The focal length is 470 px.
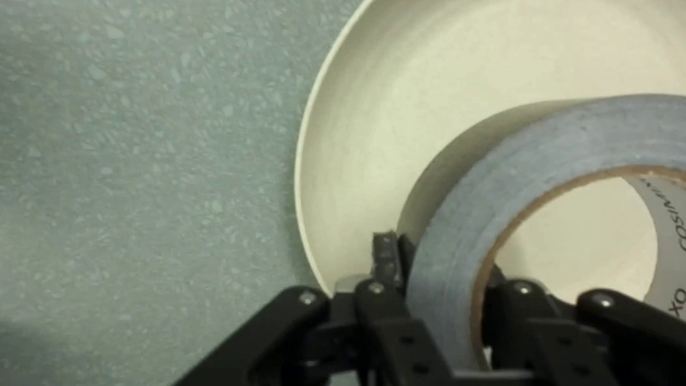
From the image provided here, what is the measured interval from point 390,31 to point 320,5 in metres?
0.036

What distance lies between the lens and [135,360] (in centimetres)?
29.0

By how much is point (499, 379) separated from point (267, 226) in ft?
0.617

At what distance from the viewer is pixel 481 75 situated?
245 millimetres

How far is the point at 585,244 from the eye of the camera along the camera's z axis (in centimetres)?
27.4

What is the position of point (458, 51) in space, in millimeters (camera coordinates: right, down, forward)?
(57, -71, 240)

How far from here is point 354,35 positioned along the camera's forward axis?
21.1 cm

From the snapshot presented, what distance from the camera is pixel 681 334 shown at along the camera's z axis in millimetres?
105

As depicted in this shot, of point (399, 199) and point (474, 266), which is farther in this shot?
point (399, 199)

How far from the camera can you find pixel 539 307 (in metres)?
0.118

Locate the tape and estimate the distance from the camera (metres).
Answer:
(539, 145), 0.123 metres

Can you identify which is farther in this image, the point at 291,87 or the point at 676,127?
the point at 291,87

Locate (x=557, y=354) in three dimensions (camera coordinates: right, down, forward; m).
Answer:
(0.042, 0.032, 0.092)

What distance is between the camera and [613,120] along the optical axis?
0.395 feet

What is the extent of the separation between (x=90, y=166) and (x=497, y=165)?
21.2 centimetres

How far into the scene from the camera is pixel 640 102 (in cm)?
12.0

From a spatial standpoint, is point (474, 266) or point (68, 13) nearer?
point (474, 266)

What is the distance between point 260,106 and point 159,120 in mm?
52

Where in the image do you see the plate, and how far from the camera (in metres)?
[359, 134], 0.248 metres
